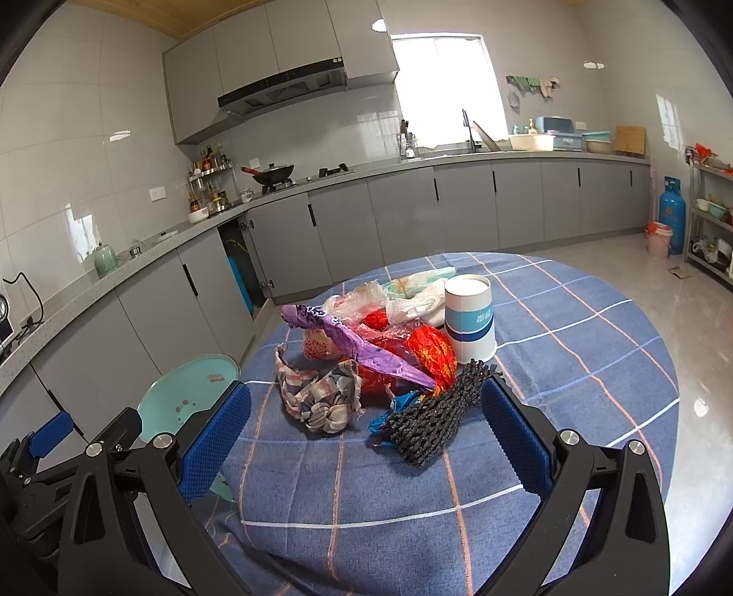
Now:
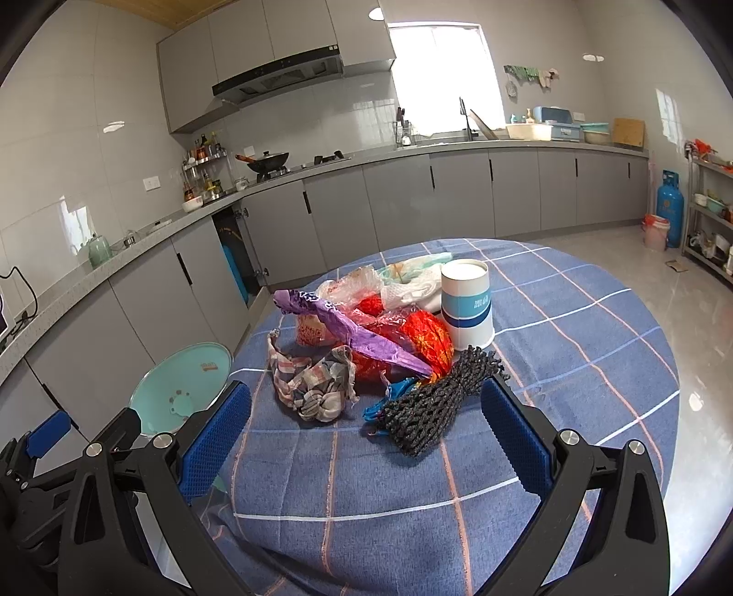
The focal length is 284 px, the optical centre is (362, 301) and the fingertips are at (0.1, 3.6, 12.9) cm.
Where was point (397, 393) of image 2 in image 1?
[401, 405]
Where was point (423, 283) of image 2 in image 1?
[427, 298]
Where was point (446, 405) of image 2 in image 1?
[449, 417]
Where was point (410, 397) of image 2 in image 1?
[414, 409]
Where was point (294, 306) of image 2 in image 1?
[301, 321]
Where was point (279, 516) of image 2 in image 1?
[286, 524]
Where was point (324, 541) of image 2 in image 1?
[330, 547]
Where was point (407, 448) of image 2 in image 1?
[411, 458]
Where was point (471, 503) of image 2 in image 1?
[473, 510]
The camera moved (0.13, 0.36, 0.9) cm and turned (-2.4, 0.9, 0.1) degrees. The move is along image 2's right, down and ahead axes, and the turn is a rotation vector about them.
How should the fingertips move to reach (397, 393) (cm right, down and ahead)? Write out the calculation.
Same point in image 1: (401, 405)
Lens distortion: small
With the camera's turn undone = (401, 405) rotated by (2.4, -0.9, -0.1) degrees = (396, 391)
Parallax in y = 391 - 393 = -2 px, too small to triangulate
Depth by eye ≈ 23.8 cm
Right of the camera ≈ 3.0 cm
Down from the camera ≈ 8.1 cm
Offset = (right, down, depth) - fingertips = (3.0, 8.1, 23.8) - (0.1, 3.6, 12.9) = (2.9, 4.5, 10.9) cm
Between the fingers? no
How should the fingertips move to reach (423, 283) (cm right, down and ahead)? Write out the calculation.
Same point in image 1: (427, 298)
Lens distortion: small
With the camera's turn undone = (427, 298) rotated by (2.4, -0.9, -0.1) degrees = (422, 286)
Parallax in y = 286 - 283 = 3 px, too small to triangulate
Depth by eye ≈ 35.3 cm
Right of the camera = (x - centre x) · depth / focal length = (423 - 362) · 35.3 / 284 = 7.6 cm
Down from the camera = (y - centre y) · depth / focal length = (283 - 301) · 35.3 / 284 = -2.2 cm
Offset = (right, down, depth) - fingertips = (7.6, -2.2, 35.3) - (0.1, 3.6, 12.9) = (7.5, -5.8, 22.4) cm
Between the fingers? no
